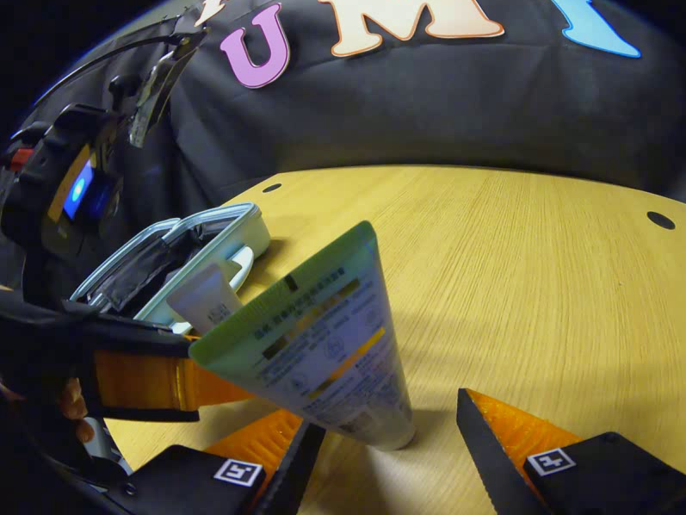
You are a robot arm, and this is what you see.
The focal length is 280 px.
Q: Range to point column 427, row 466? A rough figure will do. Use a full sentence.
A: The range from the camera to point column 427, row 466 is 12 centimetres.
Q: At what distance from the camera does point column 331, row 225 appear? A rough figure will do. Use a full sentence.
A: Relative to the camera, point column 331, row 225 sits at a depth of 44 centimetres.
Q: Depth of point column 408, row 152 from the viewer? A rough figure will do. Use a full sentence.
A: Looking through the camera, point column 408, row 152 is about 57 centimetres away.
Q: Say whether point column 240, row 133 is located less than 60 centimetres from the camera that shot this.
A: no
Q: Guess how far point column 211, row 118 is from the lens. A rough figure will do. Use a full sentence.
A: Looking through the camera, point column 211, row 118 is about 78 centimetres away.
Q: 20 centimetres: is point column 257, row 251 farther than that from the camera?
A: yes
